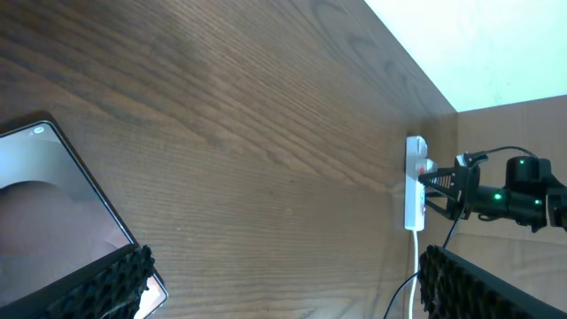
What is the separation between the fingertips and the phone at x=64, y=229?
A) 11.5 in B) 6.8 in
Answer: B
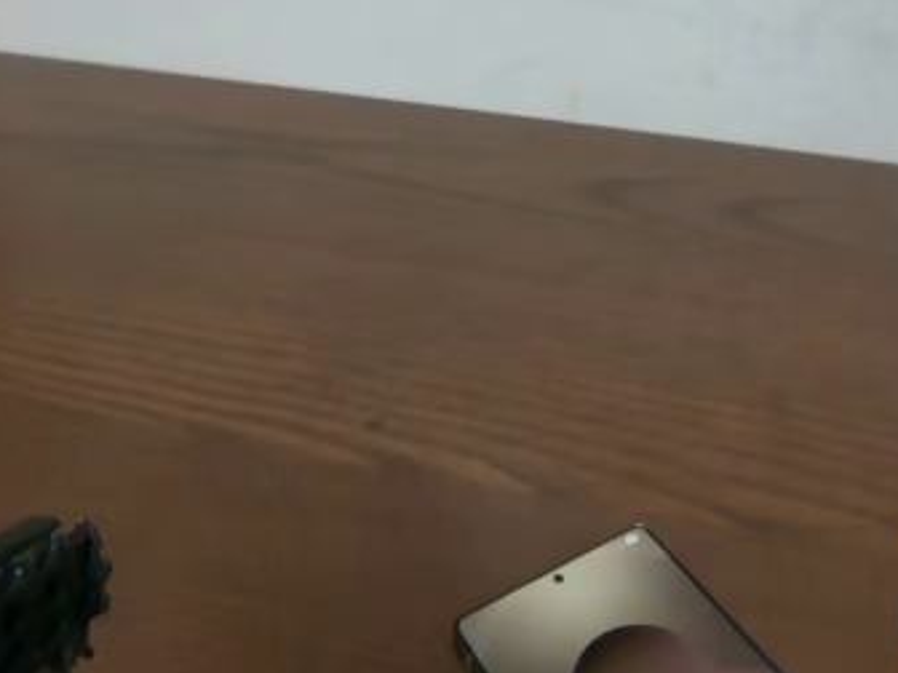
What is the separation between the fingertips and the phone at x=610, y=658?
A) 7.0 in B) 18.3 in C) 11.3 in
Answer: A
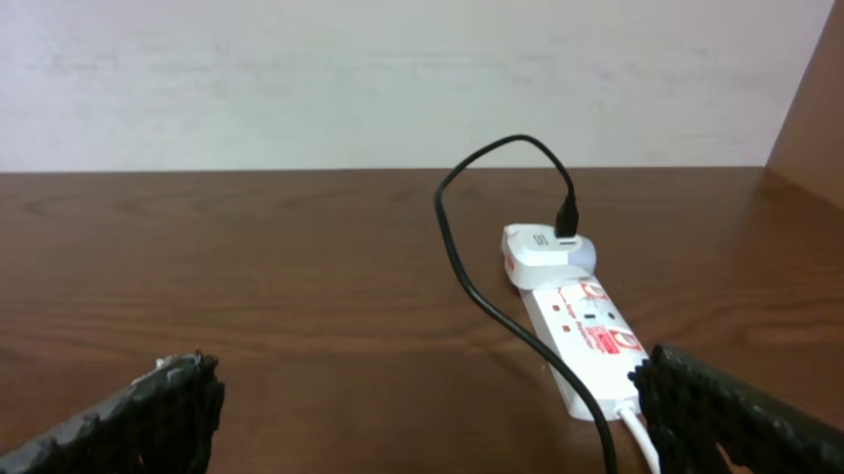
What is the separation between the fingertips and the white adapter at x=582, y=328?
A) 1.1 in B) 4.6 in C) 9.4 in D) 2.2 in
Answer: C
